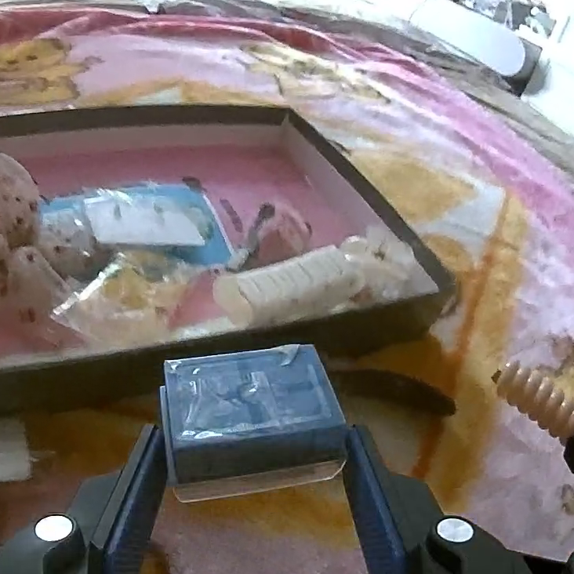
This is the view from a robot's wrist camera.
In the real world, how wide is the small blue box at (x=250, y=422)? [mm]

42 millimetres.

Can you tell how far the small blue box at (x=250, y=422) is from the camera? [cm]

10.9 centimetres.

